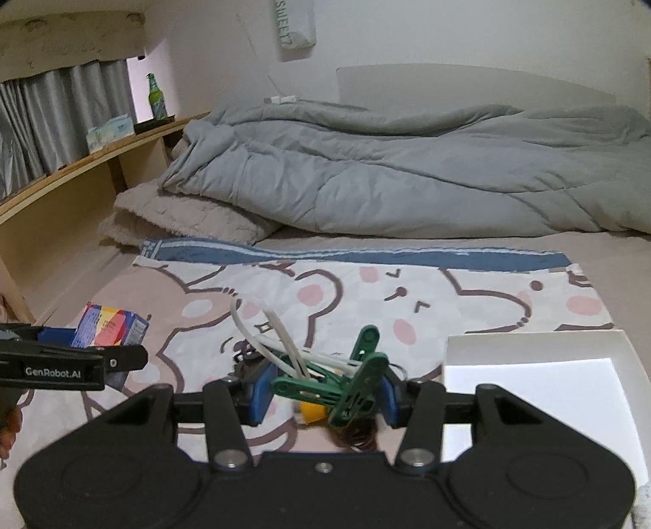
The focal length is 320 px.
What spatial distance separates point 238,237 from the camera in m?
0.718

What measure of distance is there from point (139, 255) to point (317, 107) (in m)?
0.657

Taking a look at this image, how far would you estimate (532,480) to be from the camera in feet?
0.128

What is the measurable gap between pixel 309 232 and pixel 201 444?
1.842ft

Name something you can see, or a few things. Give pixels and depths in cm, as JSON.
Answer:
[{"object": "white box", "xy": [534, 340], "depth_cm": 31.9}]

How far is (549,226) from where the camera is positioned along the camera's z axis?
60.1 cm

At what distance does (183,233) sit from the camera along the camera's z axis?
68.4 centimetres

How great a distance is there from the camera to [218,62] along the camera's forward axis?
1068 millimetres

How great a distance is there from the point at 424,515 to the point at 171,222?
30.14 inches

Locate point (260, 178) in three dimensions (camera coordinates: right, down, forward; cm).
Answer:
(-14.9, -19.9, 70.4)

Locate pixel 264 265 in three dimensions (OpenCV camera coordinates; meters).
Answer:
(-0.115, 0.002, 0.598)

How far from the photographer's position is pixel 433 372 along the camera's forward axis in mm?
363

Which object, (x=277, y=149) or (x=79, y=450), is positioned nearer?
(x=79, y=450)

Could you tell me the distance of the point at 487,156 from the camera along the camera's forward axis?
0.658m

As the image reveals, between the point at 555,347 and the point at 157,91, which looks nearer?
the point at 555,347

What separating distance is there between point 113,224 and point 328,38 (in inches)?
37.59

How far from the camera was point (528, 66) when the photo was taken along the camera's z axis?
80.4cm

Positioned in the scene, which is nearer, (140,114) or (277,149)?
(277,149)
